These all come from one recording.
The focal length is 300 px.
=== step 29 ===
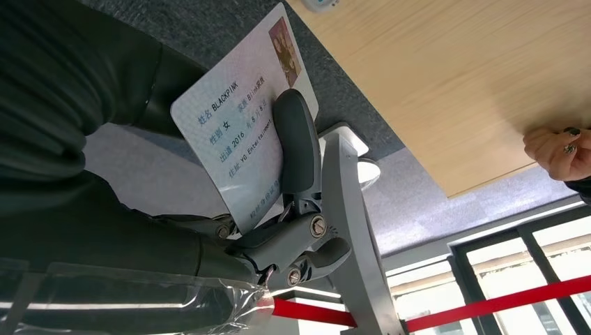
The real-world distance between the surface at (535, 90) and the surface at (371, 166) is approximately 4.6 feet.
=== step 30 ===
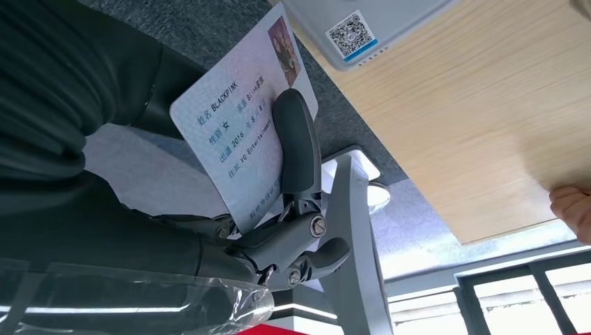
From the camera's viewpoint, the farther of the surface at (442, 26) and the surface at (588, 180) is the surface at (588, 180).
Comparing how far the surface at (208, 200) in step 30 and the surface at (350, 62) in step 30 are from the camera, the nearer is the surface at (350, 62) in step 30.
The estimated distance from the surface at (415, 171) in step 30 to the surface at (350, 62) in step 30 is 0.6 feet.
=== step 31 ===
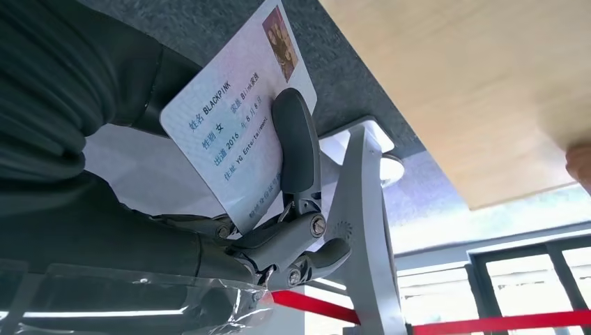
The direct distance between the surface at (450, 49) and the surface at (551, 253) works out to 11.1 feet.
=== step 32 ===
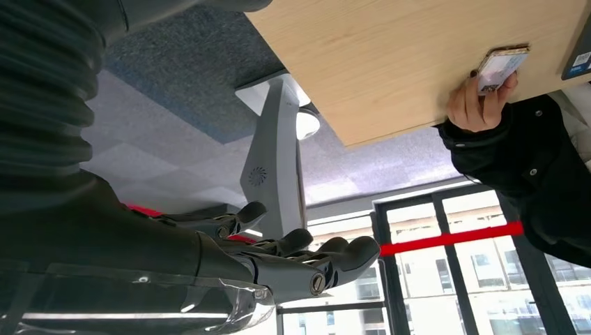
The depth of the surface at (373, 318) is 10.3 feet.
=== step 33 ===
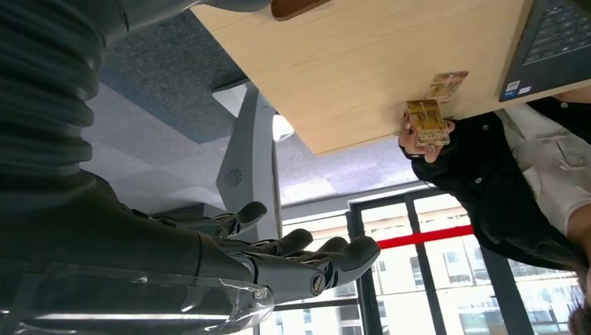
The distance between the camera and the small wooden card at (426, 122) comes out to 1.7 feet.
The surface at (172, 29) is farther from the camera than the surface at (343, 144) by 1.8 feet.
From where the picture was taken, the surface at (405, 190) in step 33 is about 11.1 feet away.
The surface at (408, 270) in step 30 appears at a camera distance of 9.7 feet.
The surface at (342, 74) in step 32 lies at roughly 1.4 feet from the camera.
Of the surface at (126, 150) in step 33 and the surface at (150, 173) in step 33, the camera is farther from the surface at (150, 173) in step 33.
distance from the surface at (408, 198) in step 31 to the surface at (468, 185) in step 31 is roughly 5.7 feet
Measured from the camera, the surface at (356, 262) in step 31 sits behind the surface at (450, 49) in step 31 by 2.9 feet.
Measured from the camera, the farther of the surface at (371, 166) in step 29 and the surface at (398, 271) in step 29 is the surface at (398, 271) in step 29.
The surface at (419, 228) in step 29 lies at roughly 8.9 feet from the camera.
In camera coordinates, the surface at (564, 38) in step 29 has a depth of 0.9 feet.
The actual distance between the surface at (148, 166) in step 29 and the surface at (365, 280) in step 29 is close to 4.0 feet.
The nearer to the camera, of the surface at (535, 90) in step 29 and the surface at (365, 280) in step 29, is the surface at (535, 90) in step 29.
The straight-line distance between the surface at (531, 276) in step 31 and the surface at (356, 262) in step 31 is 8.5 feet.
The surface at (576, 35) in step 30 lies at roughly 0.7 feet from the camera.
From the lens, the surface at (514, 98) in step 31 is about 1.0 feet away.
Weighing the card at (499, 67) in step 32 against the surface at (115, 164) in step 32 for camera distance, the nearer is the card at (499, 67) in step 32.
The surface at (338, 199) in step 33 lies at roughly 11.4 feet from the camera.
